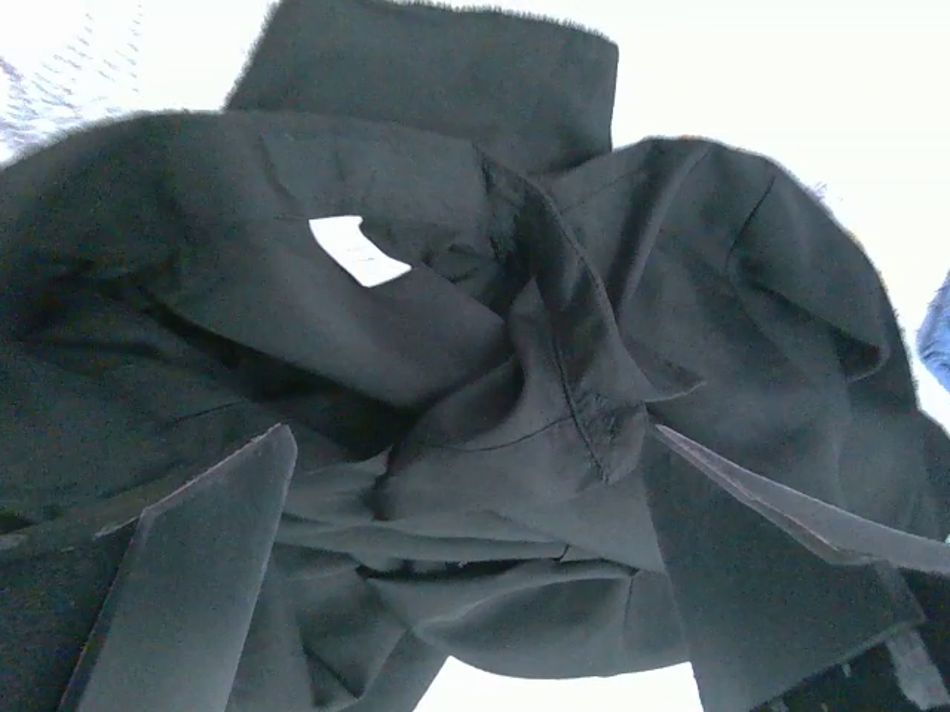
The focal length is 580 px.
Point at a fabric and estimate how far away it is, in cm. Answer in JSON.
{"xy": [512, 505], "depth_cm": 20.6}
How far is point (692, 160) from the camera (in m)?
0.273
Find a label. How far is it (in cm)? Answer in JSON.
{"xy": [342, 238], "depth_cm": 21.6}
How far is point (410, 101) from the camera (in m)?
0.259
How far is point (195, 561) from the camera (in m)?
0.098
